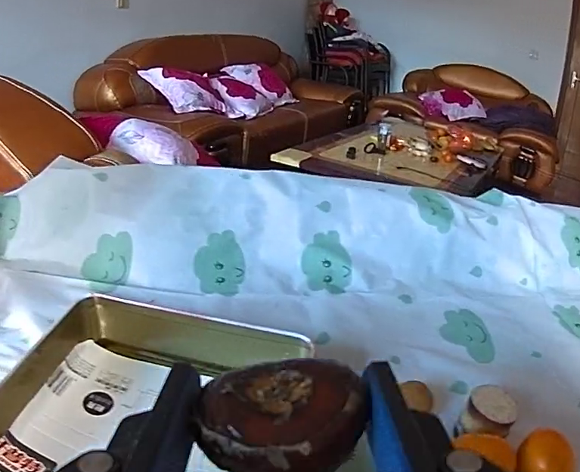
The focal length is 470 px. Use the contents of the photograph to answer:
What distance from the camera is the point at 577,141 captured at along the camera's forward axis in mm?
3730

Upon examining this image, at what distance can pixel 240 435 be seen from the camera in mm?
90

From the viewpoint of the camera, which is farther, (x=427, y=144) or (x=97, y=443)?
(x=427, y=144)

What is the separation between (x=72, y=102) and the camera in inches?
96.89

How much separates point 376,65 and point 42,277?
4221mm

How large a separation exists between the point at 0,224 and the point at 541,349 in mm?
486

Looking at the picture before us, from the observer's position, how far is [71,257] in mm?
373

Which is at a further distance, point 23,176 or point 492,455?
point 23,176

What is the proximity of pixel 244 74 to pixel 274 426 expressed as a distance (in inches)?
123.80

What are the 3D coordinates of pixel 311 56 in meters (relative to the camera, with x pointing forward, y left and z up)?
(4.163, -0.212, 1.708)

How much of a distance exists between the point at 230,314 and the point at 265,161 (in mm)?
2279

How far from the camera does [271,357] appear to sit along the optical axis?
26.7cm

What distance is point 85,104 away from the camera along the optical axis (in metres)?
2.39

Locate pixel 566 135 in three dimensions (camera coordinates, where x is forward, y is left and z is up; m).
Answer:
(3.760, -2.628, 0.986)

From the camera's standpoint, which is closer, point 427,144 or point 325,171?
point 325,171

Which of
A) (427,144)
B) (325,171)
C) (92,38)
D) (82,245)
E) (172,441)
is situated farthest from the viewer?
(92,38)

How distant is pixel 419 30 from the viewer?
4076 mm

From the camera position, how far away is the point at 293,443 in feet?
0.29

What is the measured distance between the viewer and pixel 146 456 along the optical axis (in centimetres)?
7.7

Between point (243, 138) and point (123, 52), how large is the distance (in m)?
1.01

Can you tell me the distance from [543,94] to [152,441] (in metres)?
4.58

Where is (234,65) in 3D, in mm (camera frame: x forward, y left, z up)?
(3130, 394, 1220)

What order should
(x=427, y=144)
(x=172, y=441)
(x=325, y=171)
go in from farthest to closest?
(x=427, y=144), (x=325, y=171), (x=172, y=441)
